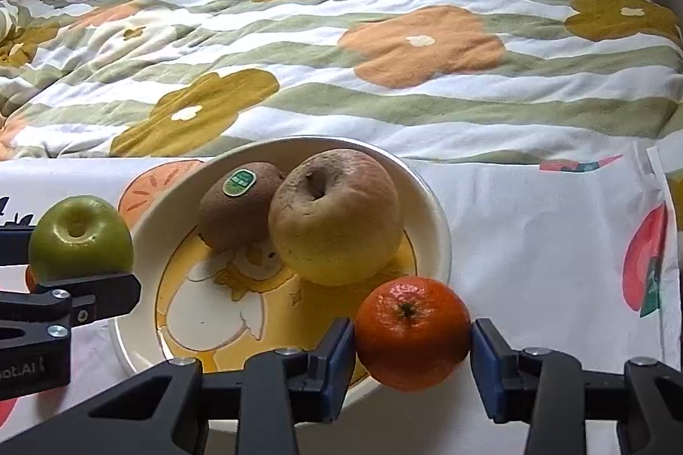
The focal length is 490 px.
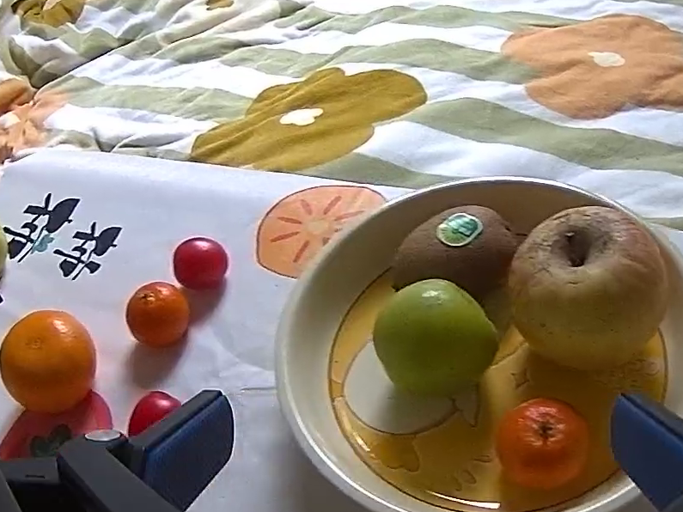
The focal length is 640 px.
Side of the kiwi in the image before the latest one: left.
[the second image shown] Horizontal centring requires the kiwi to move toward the left.
